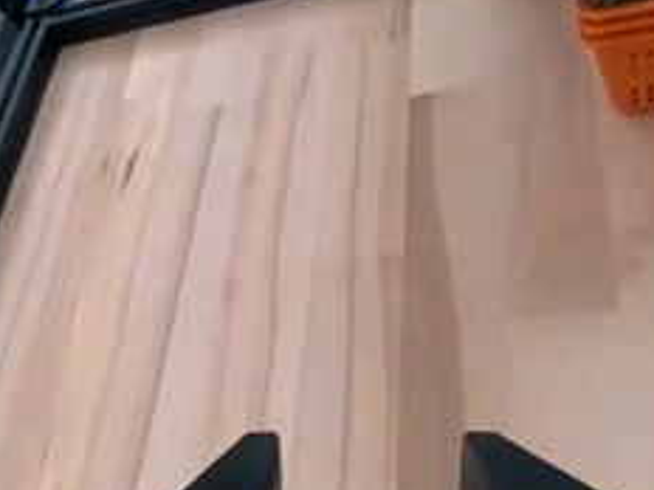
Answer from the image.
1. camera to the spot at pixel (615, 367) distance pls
36.1 cm.
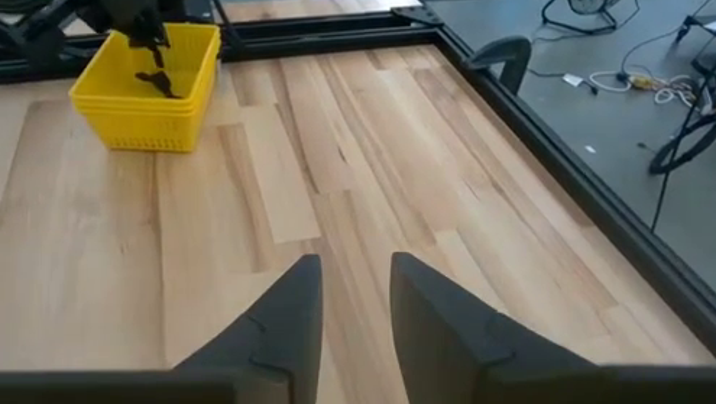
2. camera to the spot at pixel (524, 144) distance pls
52.8 cm.
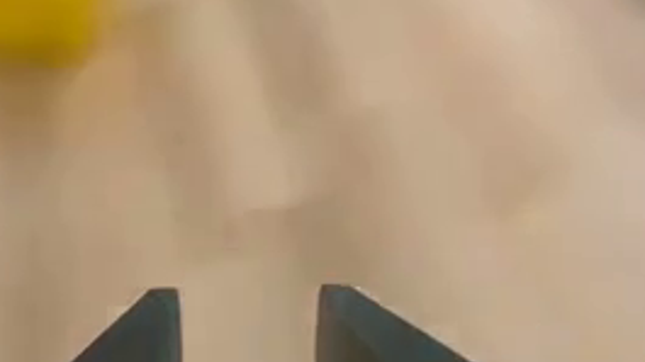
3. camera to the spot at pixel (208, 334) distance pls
33.8 cm.
